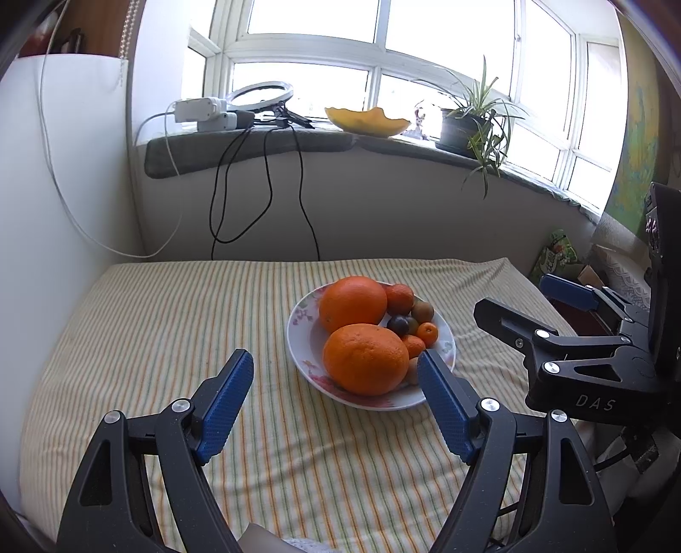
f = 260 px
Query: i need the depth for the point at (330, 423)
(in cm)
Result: 20.6 centimetres.
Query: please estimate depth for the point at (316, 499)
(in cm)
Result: 14.6 centimetres.
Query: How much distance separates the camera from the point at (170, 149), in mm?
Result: 385 millimetres.
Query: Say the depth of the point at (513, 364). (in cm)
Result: 27.0 centimetres.
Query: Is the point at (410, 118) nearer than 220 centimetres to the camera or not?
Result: Yes.
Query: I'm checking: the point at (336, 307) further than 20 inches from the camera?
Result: No.
